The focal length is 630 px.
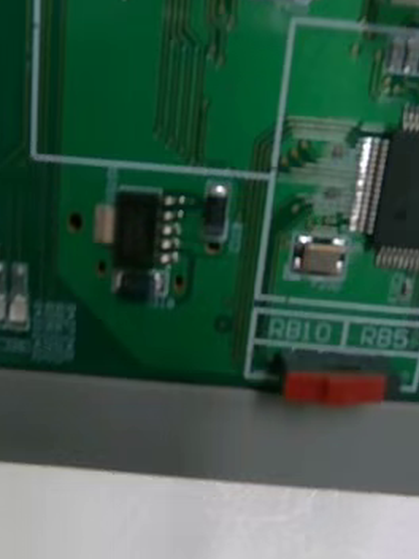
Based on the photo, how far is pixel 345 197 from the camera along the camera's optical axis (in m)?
0.054

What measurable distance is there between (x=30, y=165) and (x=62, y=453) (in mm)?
28

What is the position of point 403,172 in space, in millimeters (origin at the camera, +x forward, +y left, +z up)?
(53, -16, 9)

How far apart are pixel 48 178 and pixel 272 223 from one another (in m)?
0.020

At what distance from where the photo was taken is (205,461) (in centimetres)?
6.1

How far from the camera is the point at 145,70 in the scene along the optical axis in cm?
5.1

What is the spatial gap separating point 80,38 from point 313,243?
0.026 metres

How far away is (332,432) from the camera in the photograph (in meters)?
0.061

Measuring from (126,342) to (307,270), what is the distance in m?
0.018

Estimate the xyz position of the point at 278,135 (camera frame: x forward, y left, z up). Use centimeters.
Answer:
(5.3, -0.6, 1.2)

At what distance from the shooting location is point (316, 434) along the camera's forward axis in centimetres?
6.1

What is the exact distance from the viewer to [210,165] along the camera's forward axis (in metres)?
0.053

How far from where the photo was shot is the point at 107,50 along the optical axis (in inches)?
1.98

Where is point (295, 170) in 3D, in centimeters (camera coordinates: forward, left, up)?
(5.4, -0.7, 0.9)

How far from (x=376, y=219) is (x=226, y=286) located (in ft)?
0.046

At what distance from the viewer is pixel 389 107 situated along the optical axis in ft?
0.172

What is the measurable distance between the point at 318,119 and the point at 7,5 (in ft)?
0.088

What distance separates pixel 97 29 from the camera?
5.0 cm
